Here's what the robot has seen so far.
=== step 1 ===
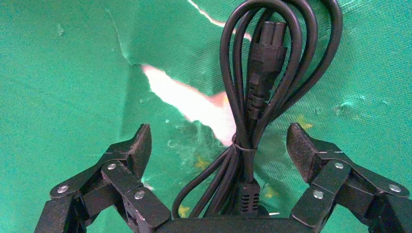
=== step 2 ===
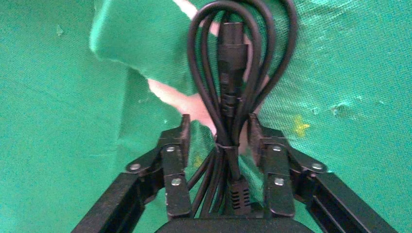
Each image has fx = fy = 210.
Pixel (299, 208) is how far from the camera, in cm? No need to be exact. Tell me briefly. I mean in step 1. Around 8cm.
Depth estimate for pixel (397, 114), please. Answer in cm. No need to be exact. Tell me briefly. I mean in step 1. Somewhere near 16cm.
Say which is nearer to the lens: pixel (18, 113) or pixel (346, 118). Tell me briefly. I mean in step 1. Pixel (346, 118) is closer to the camera.
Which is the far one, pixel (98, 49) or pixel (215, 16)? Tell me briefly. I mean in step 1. Farther: pixel (98, 49)
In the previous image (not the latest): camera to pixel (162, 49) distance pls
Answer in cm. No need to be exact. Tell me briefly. It's 18cm away.
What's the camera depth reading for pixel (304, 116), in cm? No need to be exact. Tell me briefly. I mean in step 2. Looks like 17cm.
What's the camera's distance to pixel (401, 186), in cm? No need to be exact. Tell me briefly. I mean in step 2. About 18cm.
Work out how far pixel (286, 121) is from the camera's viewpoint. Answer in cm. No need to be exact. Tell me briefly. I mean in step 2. Looks like 18cm.
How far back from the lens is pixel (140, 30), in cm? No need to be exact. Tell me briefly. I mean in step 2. Pixel (140, 30) sits about 15cm away.
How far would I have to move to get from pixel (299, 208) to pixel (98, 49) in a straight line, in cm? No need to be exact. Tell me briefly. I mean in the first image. It's about 20cm.
